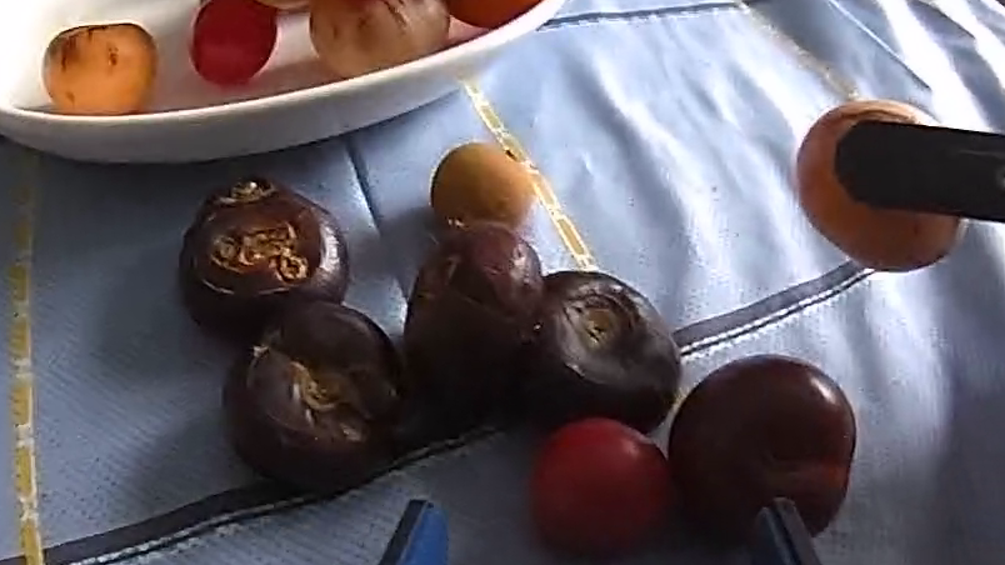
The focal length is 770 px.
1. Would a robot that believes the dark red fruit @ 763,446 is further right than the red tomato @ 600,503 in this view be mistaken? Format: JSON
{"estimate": "no"}
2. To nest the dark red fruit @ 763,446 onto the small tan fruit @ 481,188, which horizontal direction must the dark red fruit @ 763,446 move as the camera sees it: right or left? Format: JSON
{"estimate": "left"}
